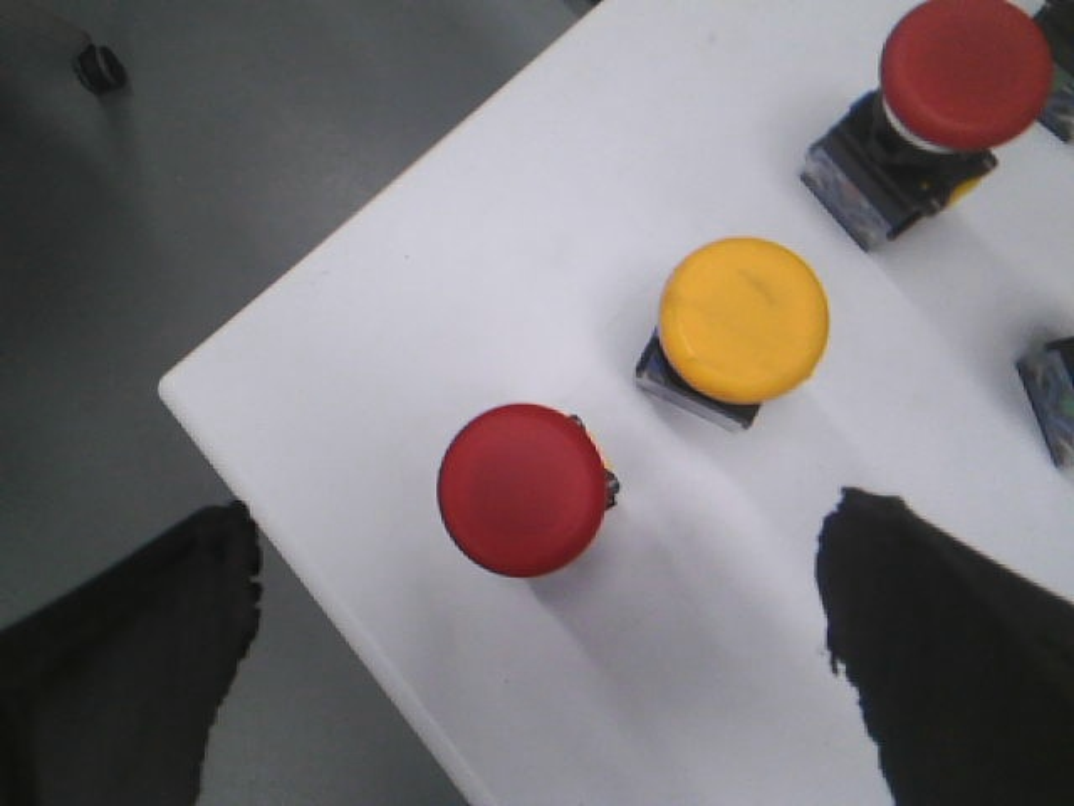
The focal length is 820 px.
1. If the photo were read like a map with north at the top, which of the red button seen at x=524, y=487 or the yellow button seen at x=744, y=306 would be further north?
the yellow button
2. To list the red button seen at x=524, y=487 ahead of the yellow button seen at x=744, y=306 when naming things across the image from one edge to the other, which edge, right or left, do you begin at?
left
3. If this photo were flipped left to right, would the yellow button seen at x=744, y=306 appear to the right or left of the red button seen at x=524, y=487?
left
